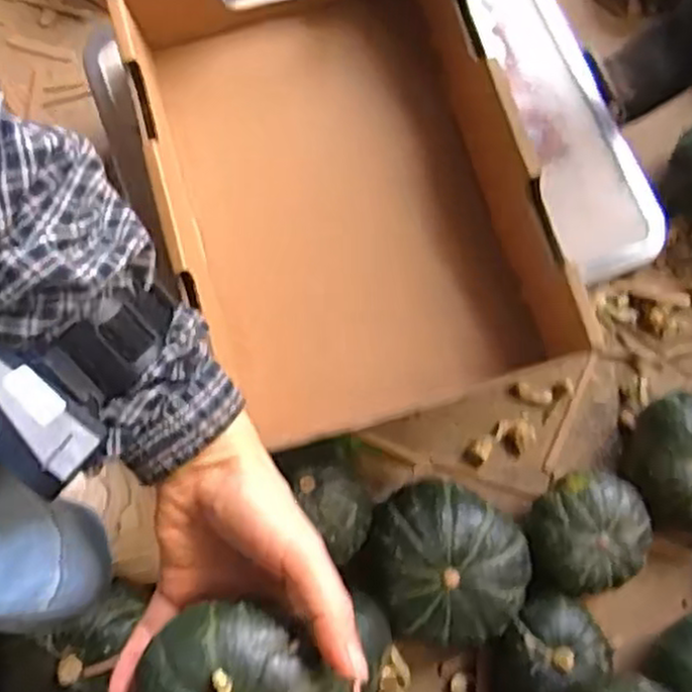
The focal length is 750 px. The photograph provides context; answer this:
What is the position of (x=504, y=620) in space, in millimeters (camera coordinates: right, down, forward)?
(102, 175, 497)

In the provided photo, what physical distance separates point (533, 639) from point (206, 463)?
27.0cm

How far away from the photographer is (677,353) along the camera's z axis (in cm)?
56.2

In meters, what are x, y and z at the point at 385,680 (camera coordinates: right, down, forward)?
(0.024, 0.202, 0.472)

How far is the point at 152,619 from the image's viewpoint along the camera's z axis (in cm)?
36.8

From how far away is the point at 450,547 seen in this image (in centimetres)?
48.7

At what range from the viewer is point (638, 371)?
0.562 metres

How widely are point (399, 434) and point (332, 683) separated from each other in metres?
0.239

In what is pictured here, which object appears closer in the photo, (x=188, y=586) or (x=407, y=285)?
(x=188, y=586)

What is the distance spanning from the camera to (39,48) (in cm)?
61.6

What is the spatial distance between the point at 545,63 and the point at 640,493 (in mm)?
308

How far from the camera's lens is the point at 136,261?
13.24 inches

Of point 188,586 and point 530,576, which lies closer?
point 188,586

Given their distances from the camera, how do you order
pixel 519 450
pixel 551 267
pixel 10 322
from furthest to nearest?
1. pixel 519 450
2. pixel 551 267
3. pixel 10 322

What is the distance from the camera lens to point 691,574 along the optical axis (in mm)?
539

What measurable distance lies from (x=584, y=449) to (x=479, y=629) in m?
0.153

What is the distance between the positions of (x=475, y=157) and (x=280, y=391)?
0.194m

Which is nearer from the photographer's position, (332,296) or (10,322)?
(10,322)

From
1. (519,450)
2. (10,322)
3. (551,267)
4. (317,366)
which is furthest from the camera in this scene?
(519,450)

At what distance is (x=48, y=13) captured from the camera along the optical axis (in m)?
0.613

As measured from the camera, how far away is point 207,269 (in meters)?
0.488

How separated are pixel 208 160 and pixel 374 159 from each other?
113mm

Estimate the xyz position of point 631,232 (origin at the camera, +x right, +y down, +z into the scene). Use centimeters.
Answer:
(19.1, -7.6, 49.4)
